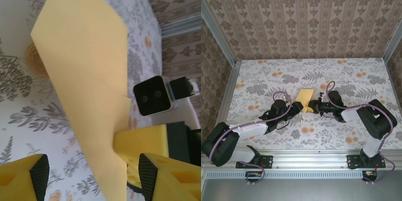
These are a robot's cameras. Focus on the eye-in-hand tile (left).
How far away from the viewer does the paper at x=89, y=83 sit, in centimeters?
11.5 centimeters
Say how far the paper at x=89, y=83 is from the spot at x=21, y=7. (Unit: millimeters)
123 millimeters
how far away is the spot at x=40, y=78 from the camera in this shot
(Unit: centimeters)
18.0 centimeters
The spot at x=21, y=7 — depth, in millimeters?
164 millimeters
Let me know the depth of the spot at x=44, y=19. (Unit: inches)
4.3 inches
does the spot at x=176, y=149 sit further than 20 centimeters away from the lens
No
